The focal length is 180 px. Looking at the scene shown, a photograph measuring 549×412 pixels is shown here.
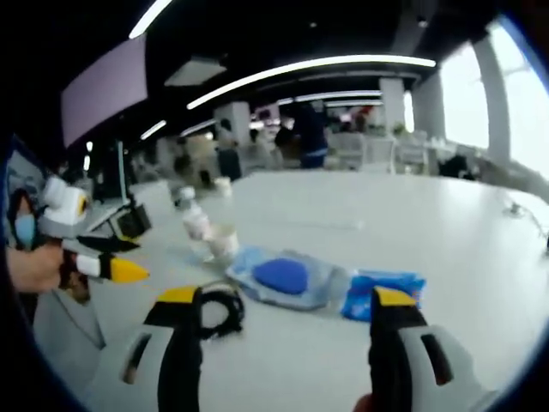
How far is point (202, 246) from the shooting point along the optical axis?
38.6cm

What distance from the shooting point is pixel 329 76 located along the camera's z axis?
3.91 m

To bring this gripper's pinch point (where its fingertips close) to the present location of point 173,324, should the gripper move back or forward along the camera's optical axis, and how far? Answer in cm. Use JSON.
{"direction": "back", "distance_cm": 6.6}

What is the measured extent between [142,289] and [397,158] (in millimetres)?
3392

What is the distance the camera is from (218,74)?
8.657ft

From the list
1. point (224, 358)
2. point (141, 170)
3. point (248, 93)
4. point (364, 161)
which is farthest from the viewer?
point (248, 93)

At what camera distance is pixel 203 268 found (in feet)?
1.25

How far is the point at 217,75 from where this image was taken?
2.70 meters

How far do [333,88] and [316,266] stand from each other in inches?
221.96

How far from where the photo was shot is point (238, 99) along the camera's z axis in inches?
173.59

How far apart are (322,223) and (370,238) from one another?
5.64 inches

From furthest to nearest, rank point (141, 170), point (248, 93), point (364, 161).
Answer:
point (248, 93) > point (141, 170) > point (364, 161)

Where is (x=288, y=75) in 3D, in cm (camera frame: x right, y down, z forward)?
(16.0, -366.6, 402.7)

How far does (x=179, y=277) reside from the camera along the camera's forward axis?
35.3 centimetres

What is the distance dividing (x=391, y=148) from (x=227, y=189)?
1861mm

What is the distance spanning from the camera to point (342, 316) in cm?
23.3

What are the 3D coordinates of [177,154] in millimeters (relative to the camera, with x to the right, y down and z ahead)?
(-3064, -1579, 4473)

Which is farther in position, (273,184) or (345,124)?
(345,124)

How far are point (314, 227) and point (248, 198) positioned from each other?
1.256ft

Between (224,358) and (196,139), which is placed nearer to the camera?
(224,358)

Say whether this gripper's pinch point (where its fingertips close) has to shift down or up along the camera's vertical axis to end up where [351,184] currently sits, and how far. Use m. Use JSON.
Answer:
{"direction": "up", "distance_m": 0.169}

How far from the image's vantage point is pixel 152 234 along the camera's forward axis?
22.66 inches

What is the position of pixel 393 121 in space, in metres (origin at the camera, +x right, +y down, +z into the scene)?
(3.211, -2.557, 4.134)

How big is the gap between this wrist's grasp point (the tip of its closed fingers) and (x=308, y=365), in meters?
0.15

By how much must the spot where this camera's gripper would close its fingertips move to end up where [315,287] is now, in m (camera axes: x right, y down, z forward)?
(0.044, 0.078, 0.162)

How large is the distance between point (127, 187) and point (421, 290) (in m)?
1.01
